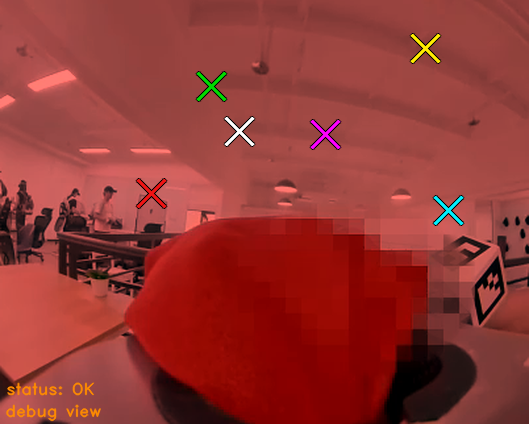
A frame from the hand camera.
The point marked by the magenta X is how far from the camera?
4.46 meters, roughly.
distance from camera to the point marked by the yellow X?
Around 1.57 meters.
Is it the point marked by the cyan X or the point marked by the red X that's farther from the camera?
That's the point marked by the red X.
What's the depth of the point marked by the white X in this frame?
Close to 4.75 meters.
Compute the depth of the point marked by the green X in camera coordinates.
3.37 meters.
